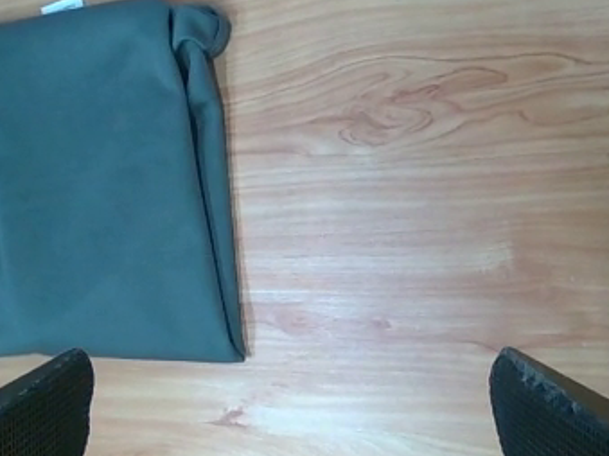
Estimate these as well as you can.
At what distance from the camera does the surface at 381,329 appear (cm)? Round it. 36 cm
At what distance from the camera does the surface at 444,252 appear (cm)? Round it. 34 cm
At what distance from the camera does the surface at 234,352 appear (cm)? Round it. 38 cm
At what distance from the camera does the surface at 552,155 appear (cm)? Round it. 31 cm
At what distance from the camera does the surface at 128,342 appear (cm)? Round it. 39 cm
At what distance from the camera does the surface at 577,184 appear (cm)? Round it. 31 cm
